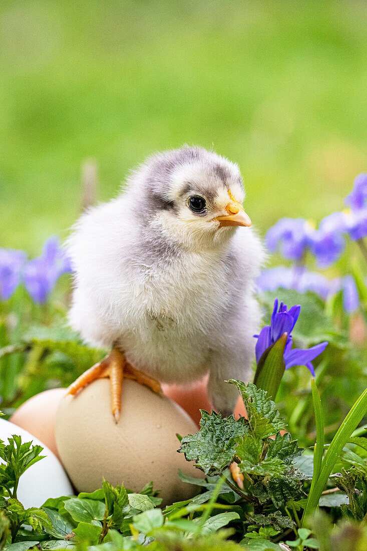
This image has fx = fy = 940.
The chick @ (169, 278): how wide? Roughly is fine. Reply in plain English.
To fit around the chick @ (169, 278), the fingers should spread 6 centimetres.
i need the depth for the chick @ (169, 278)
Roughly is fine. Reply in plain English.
The chick @ (169, 278) is at a depth of 29 centimetres.
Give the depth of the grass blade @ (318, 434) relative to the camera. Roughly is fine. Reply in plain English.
The grass blade @ (318, 434) lies at roughly 27 centimetres from the camera.
